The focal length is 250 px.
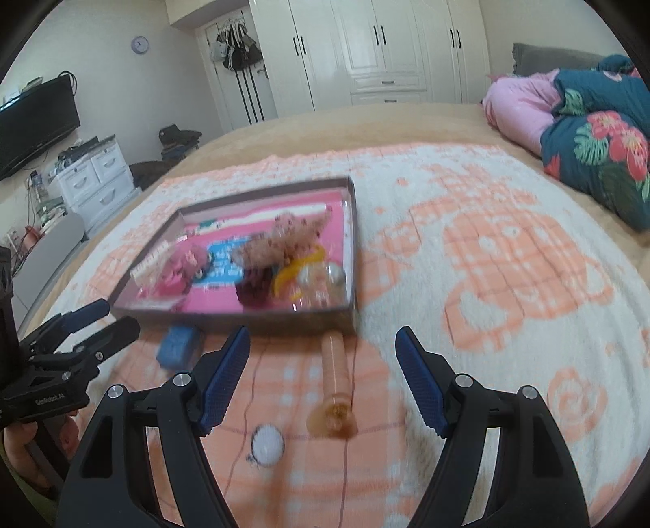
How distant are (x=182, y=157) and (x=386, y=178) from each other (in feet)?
7.327

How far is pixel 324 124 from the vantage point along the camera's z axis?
0.894m

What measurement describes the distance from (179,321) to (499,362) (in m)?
0.269

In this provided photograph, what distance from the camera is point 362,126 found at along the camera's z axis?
761 millimetres

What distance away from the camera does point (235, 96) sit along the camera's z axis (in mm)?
2589

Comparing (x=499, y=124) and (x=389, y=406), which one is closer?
(x=389, y=406)

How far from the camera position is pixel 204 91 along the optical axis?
2.383 metres

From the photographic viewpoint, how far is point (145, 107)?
1560 mm

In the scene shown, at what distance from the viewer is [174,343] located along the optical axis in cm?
18.3

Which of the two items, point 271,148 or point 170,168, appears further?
point 170,168

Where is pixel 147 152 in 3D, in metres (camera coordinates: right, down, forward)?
(-1.639, -1.075, 1.725)

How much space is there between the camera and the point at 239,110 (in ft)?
8.962

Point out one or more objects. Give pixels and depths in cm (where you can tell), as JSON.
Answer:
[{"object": "TV", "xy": [37, 122]}, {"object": "shallow brown tray", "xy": [352, 228]}, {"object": "dotted bow", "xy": [284, 240], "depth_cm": 24.7}, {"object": "amber spiral hair tie", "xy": [335, 386]}, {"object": "small blue box", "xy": [179, 345], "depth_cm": 18.1}]

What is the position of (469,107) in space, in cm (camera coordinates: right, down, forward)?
(90.8, -99.2, 111.0)

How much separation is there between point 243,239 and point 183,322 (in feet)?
0.502

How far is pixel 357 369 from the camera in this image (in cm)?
16.7

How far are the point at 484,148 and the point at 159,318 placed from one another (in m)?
0.723
